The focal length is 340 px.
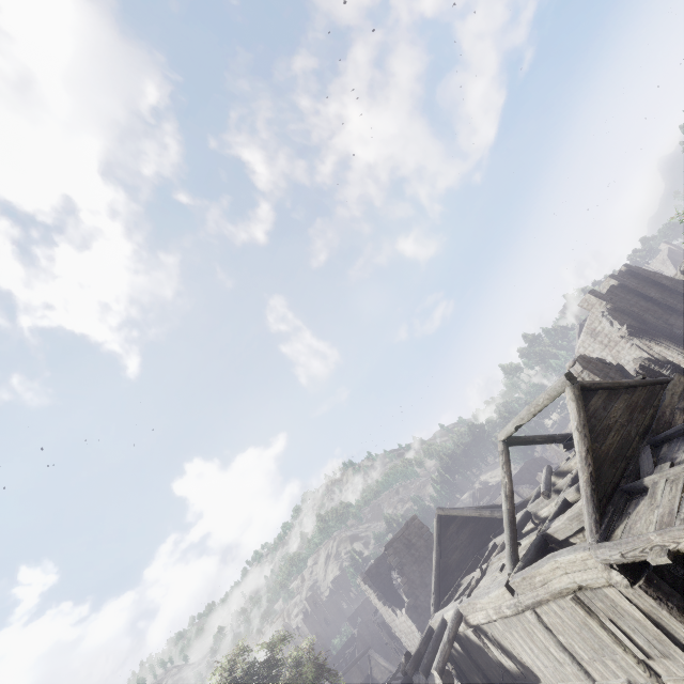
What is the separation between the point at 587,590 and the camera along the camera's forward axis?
8.83 meters

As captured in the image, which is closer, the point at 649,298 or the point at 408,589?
the point at 408,589

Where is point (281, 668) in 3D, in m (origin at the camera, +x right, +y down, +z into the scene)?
(-3.42, 18.48, 19.36)

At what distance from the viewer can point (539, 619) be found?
10695mm

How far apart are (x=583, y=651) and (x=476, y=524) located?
488 inches

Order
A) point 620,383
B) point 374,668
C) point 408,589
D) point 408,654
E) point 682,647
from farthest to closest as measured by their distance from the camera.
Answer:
point 374,668 > point 408,589 > point 408,654 > point 620,383 > point 682,647

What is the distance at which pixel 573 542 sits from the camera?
11.6 metres

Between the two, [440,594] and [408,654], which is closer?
[408,654]

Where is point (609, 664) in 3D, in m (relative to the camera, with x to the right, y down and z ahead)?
(7.19, 8.65, 9.18)

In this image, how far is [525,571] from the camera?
10.7 metres

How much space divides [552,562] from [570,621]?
201 centimetres

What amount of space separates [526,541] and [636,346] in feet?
55.0

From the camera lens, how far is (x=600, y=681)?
31.6ft

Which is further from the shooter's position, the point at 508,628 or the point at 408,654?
the point at 408,654

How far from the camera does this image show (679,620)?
704cm

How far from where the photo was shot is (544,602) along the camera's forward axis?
33.4 ft

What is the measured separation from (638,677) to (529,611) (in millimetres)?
2747

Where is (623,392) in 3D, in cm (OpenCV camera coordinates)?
(978, 176, 1188)

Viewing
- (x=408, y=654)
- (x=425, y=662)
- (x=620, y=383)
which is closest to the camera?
(x=620, y=383)

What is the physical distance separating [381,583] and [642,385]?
94.3 feet

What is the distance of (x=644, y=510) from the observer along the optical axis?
801 centimetres

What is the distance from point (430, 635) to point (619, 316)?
2491 centimetres

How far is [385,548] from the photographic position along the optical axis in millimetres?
28078
